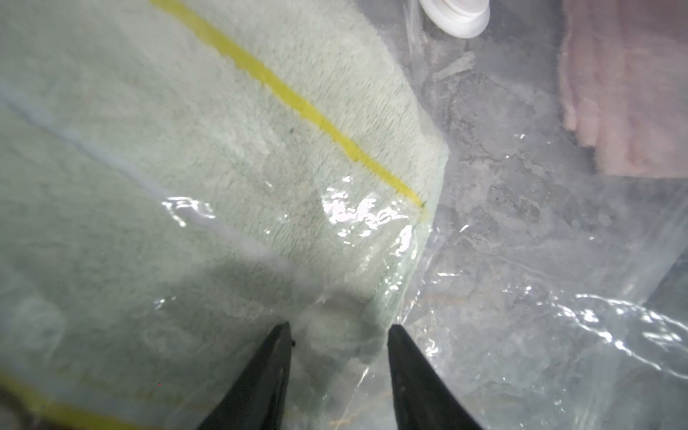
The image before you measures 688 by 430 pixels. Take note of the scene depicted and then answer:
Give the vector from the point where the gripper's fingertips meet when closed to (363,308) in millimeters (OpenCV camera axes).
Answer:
(12, -3, 23)

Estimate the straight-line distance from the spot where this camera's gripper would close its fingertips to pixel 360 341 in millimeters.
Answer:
26

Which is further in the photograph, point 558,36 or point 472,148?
point 558,36

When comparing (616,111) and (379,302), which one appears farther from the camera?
(616,111)

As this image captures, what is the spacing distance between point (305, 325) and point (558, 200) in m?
0.202

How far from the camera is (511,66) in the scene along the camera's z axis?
0.599 feet

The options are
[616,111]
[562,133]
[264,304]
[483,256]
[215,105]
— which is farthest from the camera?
[616,111]

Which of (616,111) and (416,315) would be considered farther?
(616,111)

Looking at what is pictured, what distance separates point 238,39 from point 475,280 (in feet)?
0.529

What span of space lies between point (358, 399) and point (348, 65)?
137 millimetres

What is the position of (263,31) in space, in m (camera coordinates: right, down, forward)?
(-0.024, -0.051, 0.075)

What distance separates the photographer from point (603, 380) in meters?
0.174

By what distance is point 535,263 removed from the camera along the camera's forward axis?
6.49 inches

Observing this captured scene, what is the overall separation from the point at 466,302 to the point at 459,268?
0.018 metres

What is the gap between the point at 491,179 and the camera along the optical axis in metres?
0.160

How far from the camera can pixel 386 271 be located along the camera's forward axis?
0.123 metres

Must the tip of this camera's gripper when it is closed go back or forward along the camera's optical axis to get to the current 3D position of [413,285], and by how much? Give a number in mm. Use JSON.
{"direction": "forward", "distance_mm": 35}

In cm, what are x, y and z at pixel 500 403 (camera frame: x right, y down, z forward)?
(9.4, 10.9, 14.1)

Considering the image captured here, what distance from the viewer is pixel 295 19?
0.262ft

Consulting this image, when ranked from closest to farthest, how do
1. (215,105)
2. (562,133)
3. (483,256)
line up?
(215,105) < (483,256) < (562,133)

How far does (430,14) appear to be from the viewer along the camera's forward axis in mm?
153

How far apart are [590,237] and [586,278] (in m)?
0.031

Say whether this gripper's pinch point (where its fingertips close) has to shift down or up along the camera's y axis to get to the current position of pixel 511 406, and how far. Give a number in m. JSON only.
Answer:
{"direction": "down", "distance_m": 0.062}

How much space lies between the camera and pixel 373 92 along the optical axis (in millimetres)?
97

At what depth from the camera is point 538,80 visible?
19.1cm

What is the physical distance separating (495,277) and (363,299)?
0.092m

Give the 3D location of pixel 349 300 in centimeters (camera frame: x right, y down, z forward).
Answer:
(0.4, 4.3, 11.5)
